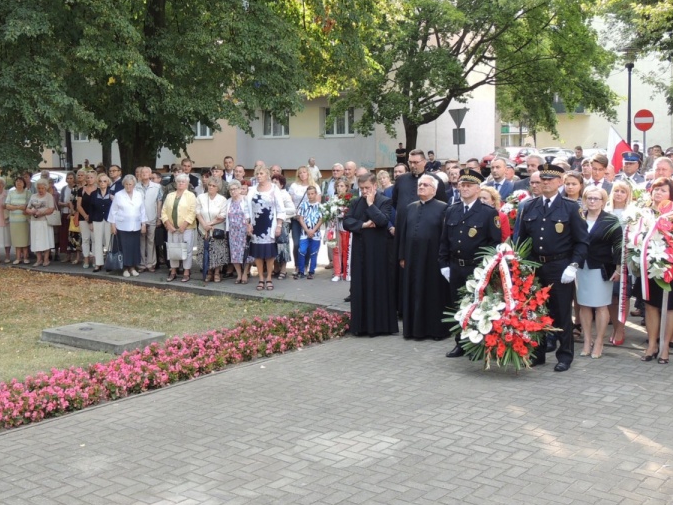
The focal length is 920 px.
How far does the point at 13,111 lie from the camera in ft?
53.9

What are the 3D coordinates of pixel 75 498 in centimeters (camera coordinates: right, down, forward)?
(-165, 155, 573)

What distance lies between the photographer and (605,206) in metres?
10.2

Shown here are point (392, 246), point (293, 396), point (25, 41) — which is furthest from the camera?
point (25, 41)

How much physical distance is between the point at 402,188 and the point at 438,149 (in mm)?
32238

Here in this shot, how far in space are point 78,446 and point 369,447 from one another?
7.14ft

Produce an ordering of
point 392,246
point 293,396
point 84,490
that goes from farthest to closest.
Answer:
point 392,246 > point 293,396 > point 84,490

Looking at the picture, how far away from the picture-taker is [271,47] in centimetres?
1788

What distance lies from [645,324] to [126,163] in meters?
12.4

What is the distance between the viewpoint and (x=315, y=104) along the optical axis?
4283cm

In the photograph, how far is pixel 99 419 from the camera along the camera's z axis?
24.8 feet

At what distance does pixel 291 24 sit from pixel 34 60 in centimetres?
565

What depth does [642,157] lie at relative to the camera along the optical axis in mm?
20398

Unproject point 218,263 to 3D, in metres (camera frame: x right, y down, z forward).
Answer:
(-1.93, 0.18, 14.99)

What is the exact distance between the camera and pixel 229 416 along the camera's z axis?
761 cm

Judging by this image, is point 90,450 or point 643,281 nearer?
point 90,450

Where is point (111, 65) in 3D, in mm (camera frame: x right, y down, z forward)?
(-3972, -3304, 16094)

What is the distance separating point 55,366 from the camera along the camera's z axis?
9196 mm

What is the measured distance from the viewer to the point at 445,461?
6454 mm

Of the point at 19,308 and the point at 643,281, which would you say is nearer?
the point at 643,281

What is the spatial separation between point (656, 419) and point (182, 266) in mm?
9972

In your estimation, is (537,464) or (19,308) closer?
(537,464)

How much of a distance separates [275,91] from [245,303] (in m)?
6.17
